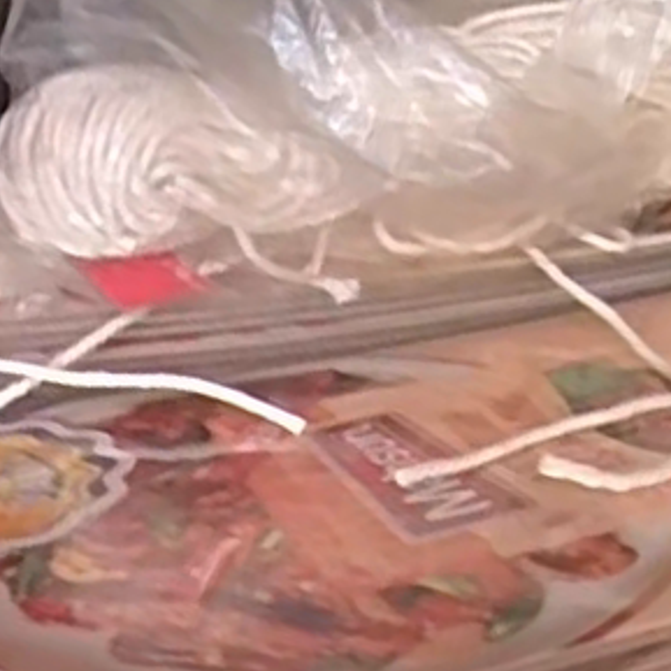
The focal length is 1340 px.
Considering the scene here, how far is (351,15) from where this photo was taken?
230mm

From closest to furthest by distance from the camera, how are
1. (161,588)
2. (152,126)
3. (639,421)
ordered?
1. (161,588)
2. (639,421)
3. (152,126)

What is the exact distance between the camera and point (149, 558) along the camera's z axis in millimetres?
196

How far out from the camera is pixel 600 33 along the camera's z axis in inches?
11.27

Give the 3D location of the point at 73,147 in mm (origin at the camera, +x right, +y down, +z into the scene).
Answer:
(-47, -34, 251)

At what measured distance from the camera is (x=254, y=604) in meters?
0.18

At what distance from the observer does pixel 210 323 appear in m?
0.28

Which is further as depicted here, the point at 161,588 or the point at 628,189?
the point at 628,189

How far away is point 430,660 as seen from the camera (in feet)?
0.53

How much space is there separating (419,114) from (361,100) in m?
0.01

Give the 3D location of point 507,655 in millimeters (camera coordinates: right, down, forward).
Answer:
(21, 39, 162)

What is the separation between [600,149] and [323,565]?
0.14 metres

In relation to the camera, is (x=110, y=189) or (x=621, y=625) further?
(x=110, y=189)

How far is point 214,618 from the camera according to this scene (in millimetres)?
177

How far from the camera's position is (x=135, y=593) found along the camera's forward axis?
0.18 m

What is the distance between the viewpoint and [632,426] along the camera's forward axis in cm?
22.9

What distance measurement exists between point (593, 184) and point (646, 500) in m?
0.12

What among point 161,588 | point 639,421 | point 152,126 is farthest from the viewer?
point 152,126

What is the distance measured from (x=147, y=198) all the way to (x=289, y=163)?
0.03 metres

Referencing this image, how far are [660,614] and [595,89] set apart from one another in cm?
15.3

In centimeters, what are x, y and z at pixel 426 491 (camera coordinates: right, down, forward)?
(1.4, 2.4, 20.9)

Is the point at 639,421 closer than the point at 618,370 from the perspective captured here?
Yes

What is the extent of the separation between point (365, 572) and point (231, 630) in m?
0.02
